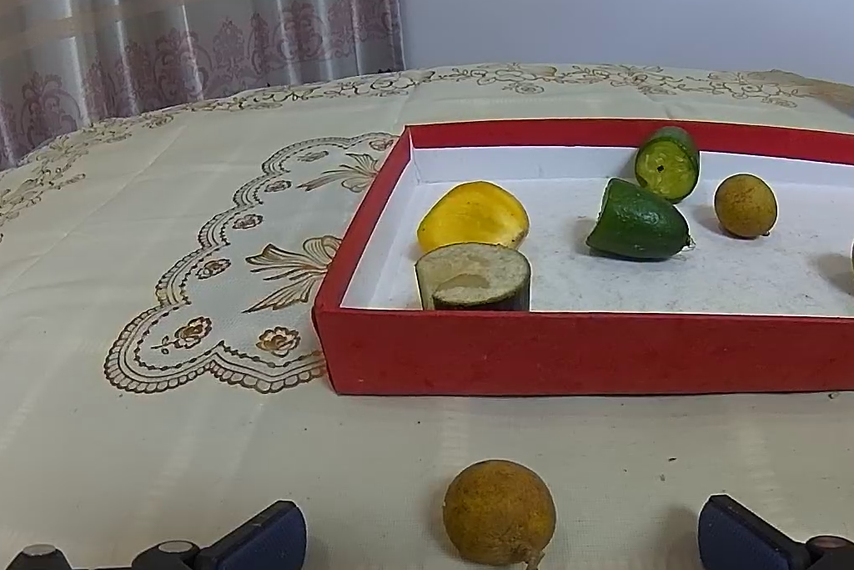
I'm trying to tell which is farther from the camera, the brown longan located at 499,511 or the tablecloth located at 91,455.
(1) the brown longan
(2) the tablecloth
2
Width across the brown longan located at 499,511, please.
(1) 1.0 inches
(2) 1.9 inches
1
